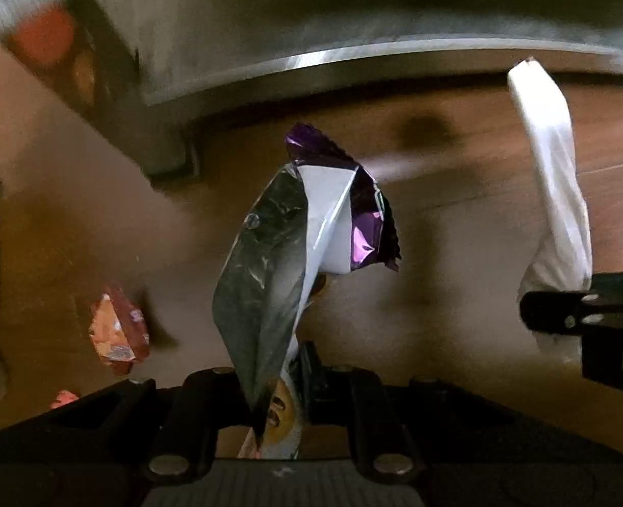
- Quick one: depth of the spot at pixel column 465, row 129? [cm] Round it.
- 28 centimetres
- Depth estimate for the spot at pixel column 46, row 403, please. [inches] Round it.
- 9 inches
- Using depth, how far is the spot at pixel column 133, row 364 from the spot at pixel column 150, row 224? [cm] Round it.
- 10 centimetres
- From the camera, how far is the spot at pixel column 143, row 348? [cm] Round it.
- 22 centimetres
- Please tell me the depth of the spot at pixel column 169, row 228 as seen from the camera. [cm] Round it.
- 26 centimetres
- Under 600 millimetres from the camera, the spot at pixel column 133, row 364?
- yes
